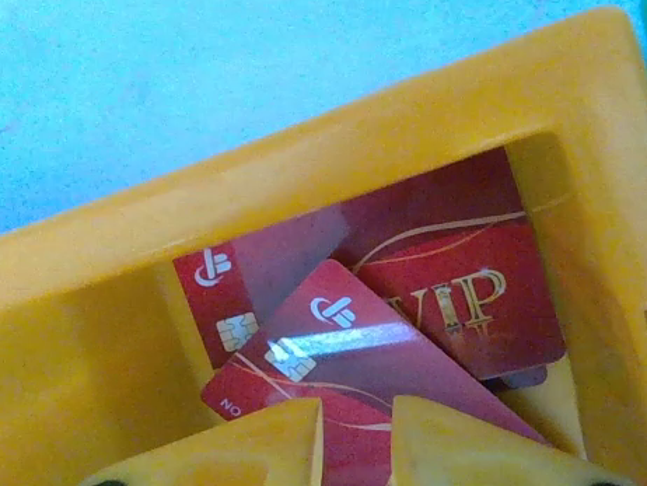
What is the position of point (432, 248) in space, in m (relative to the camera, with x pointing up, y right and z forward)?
(-0.001, 0.025, 0.124)

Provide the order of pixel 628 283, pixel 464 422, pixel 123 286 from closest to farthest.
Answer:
pixel 628 283, pixel 464 422, pixel 123 286

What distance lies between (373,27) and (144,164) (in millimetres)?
70

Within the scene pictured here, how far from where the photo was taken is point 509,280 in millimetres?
122

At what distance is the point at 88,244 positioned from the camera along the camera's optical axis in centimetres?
7.1

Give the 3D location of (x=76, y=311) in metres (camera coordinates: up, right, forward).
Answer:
(-0.014, -0.051, 0.116)

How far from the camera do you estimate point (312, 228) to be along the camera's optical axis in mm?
129

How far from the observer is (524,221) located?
0.390ft

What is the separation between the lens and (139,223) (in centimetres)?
6.9

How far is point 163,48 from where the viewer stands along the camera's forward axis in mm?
143

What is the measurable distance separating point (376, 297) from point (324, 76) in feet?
0.18

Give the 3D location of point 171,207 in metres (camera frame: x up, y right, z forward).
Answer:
(0.004, -0.018, 0.068)

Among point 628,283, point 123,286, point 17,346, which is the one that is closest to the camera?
point 628,283

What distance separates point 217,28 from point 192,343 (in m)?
0.08

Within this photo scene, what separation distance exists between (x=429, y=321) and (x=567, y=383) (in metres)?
0.04

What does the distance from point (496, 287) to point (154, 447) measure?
3.41 inches

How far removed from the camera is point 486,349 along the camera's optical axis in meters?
0.13

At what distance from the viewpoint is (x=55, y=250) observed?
0.07 meters

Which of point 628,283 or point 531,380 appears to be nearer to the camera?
point 628,283

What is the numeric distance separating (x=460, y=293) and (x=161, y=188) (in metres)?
0.08

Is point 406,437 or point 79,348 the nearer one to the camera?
point 406,437

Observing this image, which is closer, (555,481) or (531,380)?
(555,481)

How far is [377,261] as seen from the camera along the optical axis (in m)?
0.13
